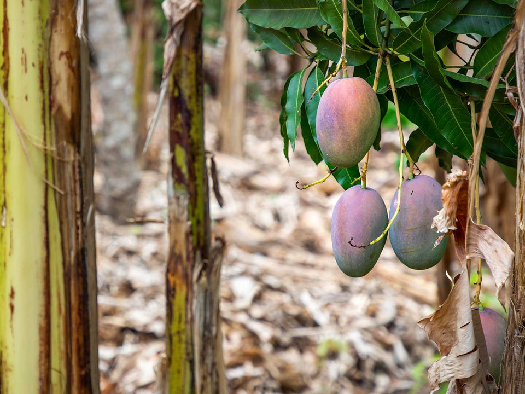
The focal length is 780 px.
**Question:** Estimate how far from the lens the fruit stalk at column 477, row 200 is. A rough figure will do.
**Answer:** Its depth is about 87 cm.

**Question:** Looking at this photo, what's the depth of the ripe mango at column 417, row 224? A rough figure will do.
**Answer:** I'd estimate 92 cm.

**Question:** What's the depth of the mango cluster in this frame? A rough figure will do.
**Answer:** The camera is 93 cm from the mango cluster.

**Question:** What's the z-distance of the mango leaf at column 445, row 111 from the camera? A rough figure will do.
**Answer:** Maybe 95 cm.

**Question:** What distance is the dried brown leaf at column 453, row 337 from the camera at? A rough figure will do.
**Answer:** 94 cm from the camera.

